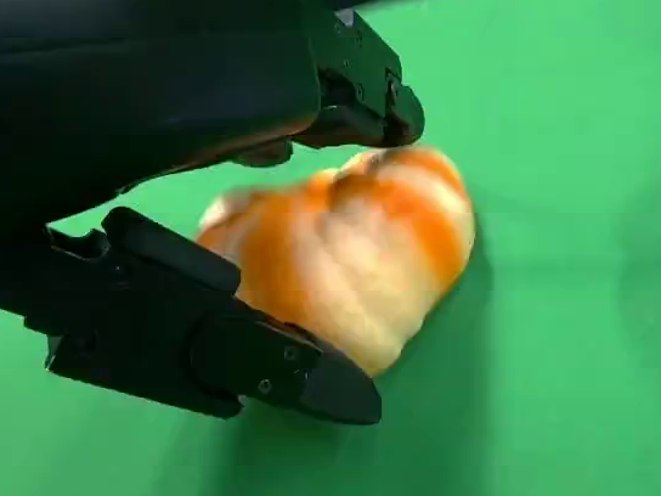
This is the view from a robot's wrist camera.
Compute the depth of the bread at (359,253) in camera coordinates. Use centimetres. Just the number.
13.5
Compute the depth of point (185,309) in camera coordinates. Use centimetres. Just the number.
8.9
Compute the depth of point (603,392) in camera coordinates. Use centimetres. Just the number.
11.8
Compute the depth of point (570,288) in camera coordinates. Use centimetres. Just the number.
14.5
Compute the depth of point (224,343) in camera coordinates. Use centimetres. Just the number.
9.3
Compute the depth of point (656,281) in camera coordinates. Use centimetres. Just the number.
13.6
